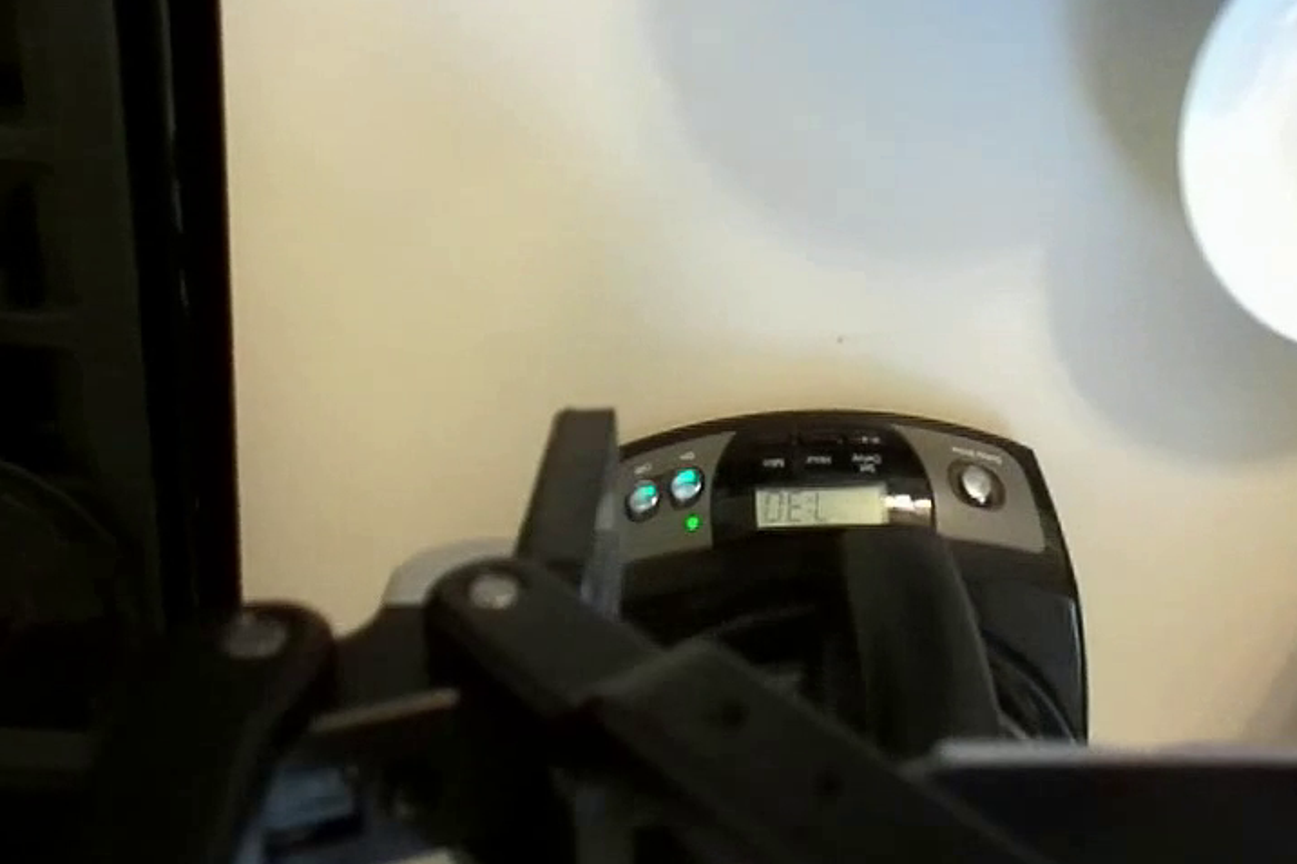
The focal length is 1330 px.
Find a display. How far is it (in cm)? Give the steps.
Pixel: (788, 509)
Edges: (756, 509), (885, 504)
Size in pixels = √((885 − 756)² + (509 − 504)²) = 129 px
True size ≈ 3.6 cm
Distance = focal length × true size ÷ size in pixels = 1330 × 3.6 ÷ 129 = 37.1 cm
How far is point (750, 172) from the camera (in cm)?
37.7
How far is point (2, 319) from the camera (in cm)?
34.7
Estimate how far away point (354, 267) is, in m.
0.381
